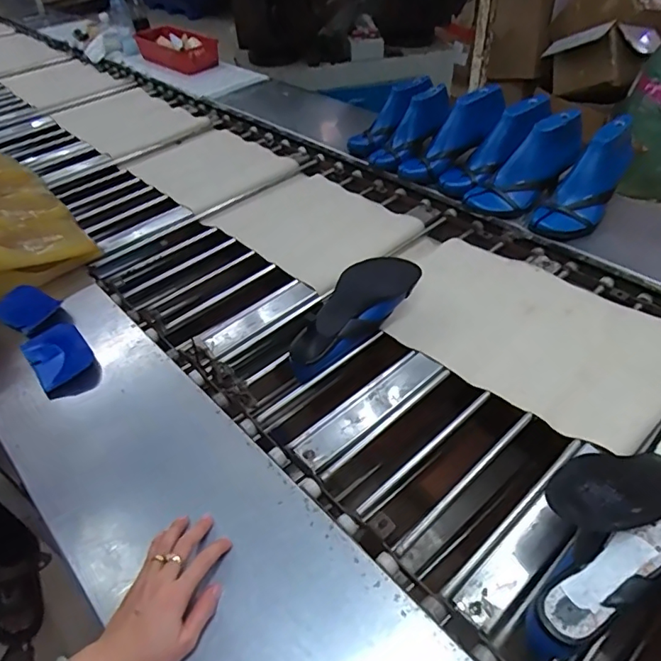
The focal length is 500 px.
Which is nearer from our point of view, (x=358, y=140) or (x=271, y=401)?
(x=271, y=401)

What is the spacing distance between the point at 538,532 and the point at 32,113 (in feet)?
6.092

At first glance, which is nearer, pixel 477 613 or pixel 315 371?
pixel 477 613

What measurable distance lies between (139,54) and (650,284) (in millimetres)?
2061

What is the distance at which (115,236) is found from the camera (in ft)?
3.456

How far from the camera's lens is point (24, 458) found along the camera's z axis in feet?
2.211

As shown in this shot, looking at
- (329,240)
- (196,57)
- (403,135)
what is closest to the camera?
(329,240)

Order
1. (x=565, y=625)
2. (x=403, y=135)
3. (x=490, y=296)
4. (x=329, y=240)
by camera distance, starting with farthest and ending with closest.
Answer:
(x=403, y=135) > (x=329, y=240) > (x=490, y=296) > (x=565, y=625)

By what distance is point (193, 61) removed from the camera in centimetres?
186.1

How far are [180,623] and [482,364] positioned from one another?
20.50 inches

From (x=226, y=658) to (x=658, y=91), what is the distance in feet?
8.415

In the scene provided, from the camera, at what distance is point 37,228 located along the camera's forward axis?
0.933 m

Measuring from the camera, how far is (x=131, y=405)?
0.721 m

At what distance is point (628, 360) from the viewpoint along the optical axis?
751mm

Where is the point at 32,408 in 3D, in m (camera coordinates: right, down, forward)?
(-0.419, 0.109, 0.709)

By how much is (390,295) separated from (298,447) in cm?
27.8

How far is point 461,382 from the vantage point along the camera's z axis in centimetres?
74.3

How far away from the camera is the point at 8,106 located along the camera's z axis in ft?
5.576

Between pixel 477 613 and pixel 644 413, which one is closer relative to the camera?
pixel 477 613

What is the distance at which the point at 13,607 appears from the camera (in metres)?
1.225

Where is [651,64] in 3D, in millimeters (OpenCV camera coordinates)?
(1424, -1181, 2239)

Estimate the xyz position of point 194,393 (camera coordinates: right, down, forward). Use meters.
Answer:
(-0.190, 0.089, 0.708)

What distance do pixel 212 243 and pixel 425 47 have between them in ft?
5.538
